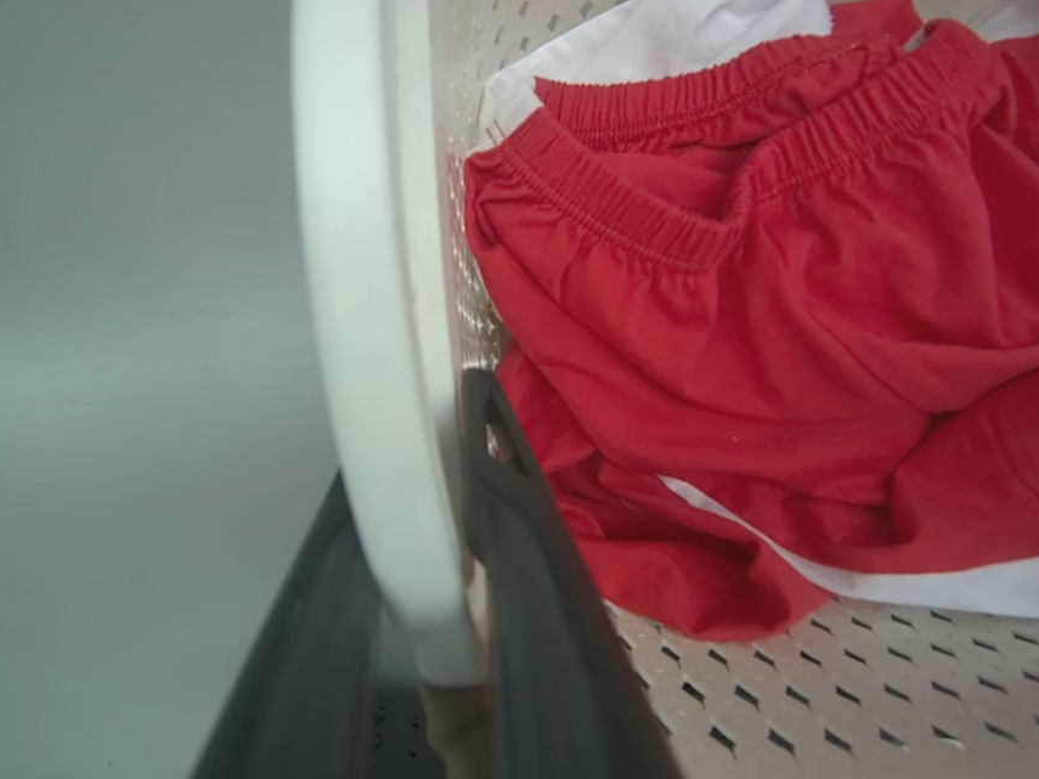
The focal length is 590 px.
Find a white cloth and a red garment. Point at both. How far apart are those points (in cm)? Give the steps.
White cloth: pixel (717, 9), depth ≈ 18.3 cm
Red garment: pixel (830, 246), depth ≈ 17.1 cm
Offset across the image ≈ 8.3 cm
Depth offset = 18.3 - 17.1 = 1.2 cm
Straight-line distance = √(offset across the image² + depth offset²) = √(8.3² + 1.2²) = 8.4 cm
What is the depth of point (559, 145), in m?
0.169
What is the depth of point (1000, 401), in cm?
17.1
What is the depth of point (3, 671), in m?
0.365
